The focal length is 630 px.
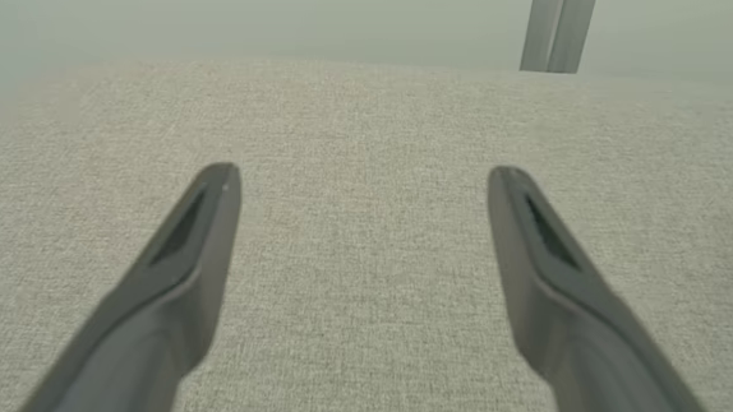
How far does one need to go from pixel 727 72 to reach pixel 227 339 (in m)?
0.785

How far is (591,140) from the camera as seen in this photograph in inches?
15.18

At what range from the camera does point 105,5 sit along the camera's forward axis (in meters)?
0.755

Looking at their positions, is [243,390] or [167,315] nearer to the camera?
[167,315]

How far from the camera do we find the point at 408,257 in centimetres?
29.1

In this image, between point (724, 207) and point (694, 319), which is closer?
point (694, 319)

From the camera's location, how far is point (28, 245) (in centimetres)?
29.2

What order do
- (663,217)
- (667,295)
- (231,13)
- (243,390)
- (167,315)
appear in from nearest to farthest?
(167,315), (243,390), (667,295), (663,217), (231,13)

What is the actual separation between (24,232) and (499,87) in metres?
0.319

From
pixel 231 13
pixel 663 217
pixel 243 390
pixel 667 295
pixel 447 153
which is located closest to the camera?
pixel 243 390

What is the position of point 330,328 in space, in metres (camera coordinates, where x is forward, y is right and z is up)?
(0.256, -0.015, -0.049)

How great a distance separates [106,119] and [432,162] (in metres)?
0.212

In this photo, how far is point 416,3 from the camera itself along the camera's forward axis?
749mm

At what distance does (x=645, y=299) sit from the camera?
0.908 feet

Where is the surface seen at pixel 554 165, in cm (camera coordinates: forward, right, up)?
(36.0, 10.8, 2.4)

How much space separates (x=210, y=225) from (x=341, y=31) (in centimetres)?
72.0

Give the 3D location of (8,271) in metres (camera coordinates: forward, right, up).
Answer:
(0.277, -0.163, -0.030)

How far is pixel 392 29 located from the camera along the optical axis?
77.0 centimetres

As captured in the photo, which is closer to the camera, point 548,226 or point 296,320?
point 548,226

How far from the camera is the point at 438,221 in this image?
1.020 ft

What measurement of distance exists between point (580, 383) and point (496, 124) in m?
0.336

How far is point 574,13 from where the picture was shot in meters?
0.758

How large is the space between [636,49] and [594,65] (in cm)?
5.4
